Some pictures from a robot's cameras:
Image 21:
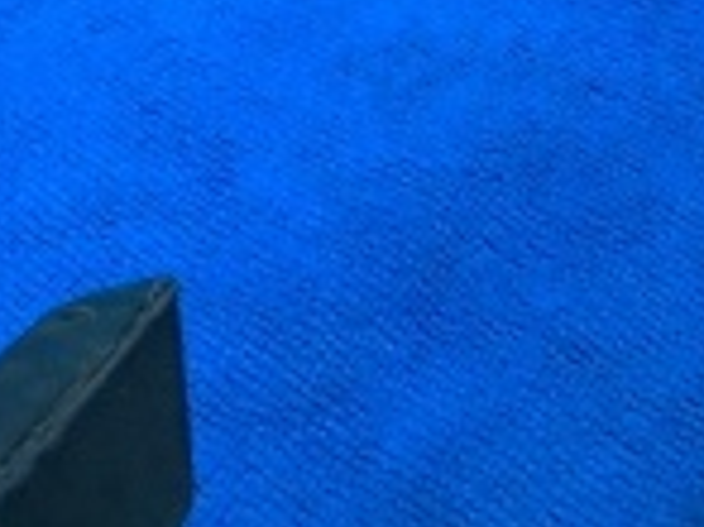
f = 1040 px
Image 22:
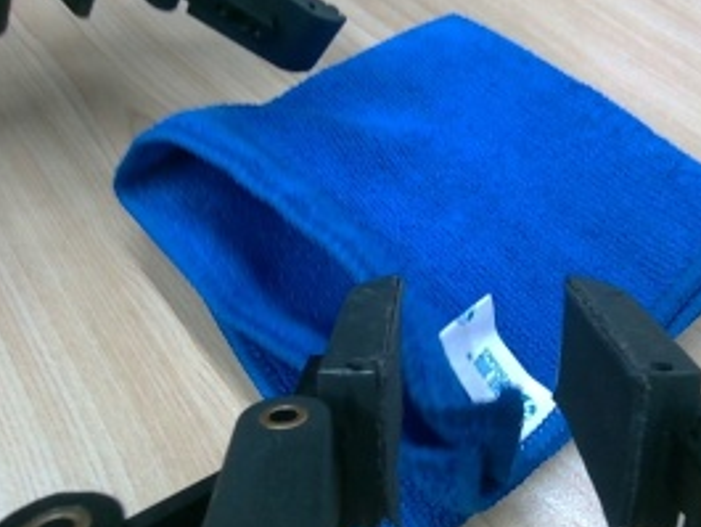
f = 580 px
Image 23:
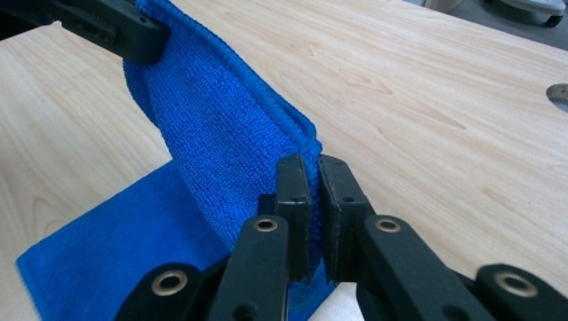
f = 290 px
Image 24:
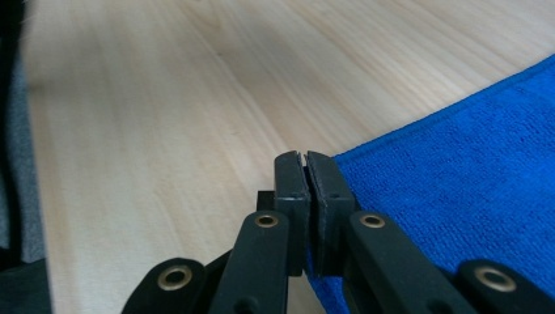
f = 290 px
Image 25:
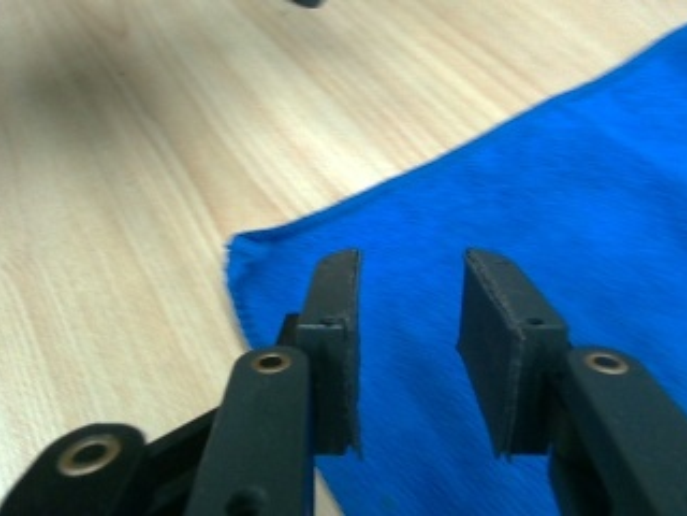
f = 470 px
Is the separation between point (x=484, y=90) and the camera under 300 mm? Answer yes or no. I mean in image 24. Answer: Yes.
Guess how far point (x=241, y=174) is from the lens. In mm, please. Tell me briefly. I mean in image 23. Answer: About 103 mm.
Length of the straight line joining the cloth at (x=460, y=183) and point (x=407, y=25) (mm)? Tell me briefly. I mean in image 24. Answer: roughly 117 mm
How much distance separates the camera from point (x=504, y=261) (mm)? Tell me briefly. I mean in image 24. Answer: 92 mm or so.
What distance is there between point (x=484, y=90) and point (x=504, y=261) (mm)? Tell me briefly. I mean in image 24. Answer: 104 mm or so.
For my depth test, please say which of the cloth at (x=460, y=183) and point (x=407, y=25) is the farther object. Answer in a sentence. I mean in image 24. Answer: Point (x=407, y=25) is farther.
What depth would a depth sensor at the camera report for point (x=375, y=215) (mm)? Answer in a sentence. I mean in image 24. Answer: I'd say 72 mm.
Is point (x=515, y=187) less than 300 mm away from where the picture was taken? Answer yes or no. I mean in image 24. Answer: Yes.
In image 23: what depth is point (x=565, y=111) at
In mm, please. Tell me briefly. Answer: About 261 mm from the camera.
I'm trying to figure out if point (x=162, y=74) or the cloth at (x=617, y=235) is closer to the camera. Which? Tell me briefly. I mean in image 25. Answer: Looks like the cloth at (x=617, y=235).
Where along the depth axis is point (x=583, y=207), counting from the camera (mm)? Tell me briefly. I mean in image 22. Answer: 166 mm.
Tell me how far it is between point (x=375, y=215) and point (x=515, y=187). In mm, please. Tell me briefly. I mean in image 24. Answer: Straight line: 98 mm.
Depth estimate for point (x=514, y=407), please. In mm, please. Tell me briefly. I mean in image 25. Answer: Close to 73 mm.
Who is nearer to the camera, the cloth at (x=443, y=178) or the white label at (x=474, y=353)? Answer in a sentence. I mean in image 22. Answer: It looks like the white label is nearer.
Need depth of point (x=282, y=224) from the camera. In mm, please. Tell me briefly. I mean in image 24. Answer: 69 mm or so.
